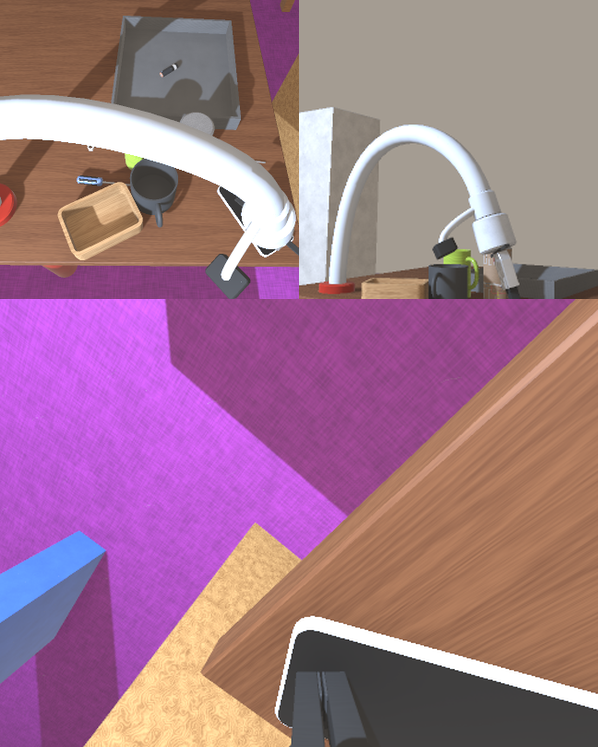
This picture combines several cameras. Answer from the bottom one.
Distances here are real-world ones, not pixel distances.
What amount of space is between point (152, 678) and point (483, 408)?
51.6cm

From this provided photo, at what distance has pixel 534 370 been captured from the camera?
0.098 m

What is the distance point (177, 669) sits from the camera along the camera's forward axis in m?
0.496

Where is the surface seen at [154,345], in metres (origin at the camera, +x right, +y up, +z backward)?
(-0.337, 0.415, -0.764)

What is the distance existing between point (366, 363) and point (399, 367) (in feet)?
0.227

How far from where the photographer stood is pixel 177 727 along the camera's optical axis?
17.45 inches

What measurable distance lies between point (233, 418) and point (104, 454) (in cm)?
40.5

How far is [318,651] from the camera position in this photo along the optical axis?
0.492 feet

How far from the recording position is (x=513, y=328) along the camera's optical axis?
618 mm

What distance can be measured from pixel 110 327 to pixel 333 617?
916mm

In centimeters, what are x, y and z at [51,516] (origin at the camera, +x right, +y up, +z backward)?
(-79.2, 2.3, -105.0)

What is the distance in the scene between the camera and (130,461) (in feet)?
2.979

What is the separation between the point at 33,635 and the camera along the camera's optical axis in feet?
3.423

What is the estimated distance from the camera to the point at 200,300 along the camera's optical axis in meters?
0.705

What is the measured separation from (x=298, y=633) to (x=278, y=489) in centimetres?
72.2

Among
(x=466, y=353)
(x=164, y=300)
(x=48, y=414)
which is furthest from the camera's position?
(x=48, y=414)

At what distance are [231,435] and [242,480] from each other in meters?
0.118

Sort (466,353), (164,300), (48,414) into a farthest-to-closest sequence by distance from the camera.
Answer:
(48,414)
(164,300)
(466,353)

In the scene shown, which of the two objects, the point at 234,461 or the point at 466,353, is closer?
the point at 466,353

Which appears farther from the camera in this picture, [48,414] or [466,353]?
[48,414]

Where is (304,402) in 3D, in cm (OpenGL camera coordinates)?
(1.4, 27.8, -75.1)

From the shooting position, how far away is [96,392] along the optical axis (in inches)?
33.11

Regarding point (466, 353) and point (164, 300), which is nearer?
point (466, 353)
